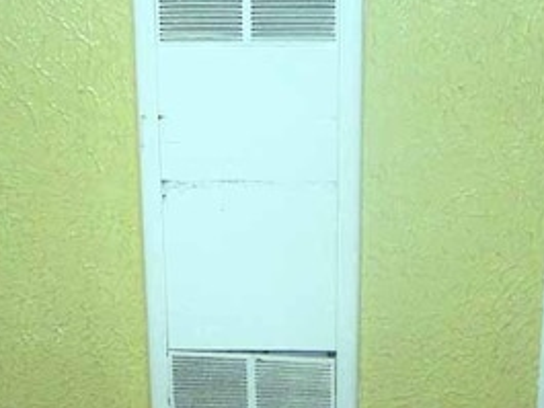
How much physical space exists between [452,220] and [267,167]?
352 millimetres

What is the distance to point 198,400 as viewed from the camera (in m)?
1.82

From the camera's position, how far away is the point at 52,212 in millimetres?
1744

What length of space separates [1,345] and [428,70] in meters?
0.96

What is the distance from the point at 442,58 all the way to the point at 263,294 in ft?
1.75

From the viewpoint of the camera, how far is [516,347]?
1.79m

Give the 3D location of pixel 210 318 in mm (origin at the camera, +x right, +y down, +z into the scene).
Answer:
(-113, 208, 1759)

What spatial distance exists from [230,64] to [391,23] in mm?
282

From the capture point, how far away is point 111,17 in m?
1.61

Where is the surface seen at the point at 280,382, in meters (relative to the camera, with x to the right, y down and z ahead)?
(0.02, 0.33, 1.79)

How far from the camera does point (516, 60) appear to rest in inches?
63.1

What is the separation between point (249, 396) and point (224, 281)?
0.23 m

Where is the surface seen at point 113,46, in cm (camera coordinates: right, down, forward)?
(-28, -28, 163)

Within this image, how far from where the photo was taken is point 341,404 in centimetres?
181

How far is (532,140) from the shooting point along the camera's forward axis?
1650 mm

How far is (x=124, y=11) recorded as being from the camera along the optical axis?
1.61 meters

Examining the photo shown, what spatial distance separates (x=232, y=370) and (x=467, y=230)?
1.65ft

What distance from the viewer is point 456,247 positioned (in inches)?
68.1
